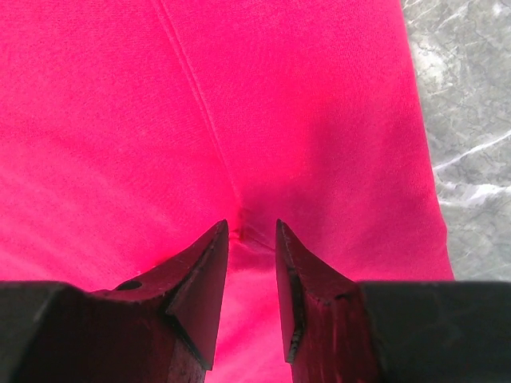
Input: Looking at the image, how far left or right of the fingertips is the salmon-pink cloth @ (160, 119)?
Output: left: 4.0 centimeters
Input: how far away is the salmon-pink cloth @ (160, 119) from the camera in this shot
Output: approximately 14.1 centimeters
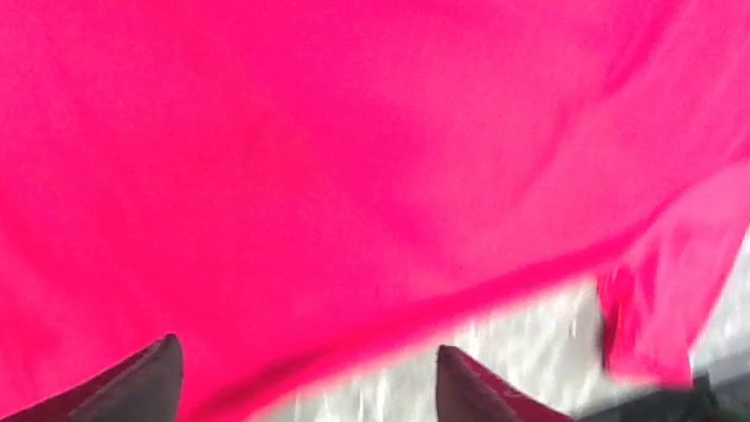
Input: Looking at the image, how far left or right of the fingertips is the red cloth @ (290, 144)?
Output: left: 1.4 centimeters
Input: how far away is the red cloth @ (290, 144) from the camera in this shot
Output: approximately 27.4 centimeters
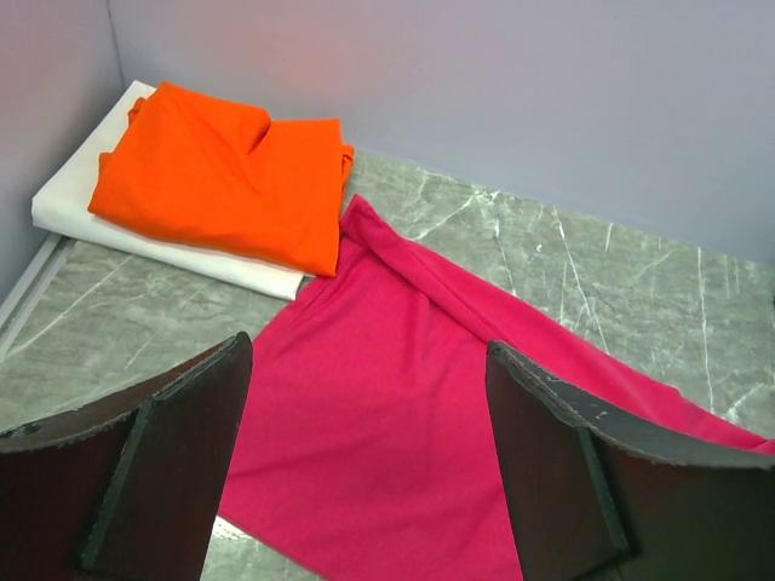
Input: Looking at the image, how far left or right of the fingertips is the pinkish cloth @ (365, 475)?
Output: left: 1.2 centimeters
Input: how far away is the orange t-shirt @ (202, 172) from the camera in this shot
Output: approximately 47.2 centimeters
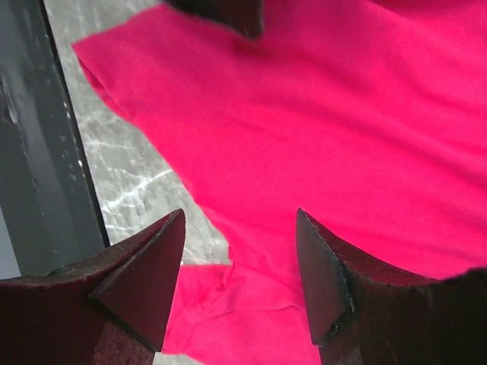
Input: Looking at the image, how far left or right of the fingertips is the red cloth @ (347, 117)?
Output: right: 8.7 centimeters
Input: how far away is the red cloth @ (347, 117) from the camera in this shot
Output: approximately 25.1 centimeters
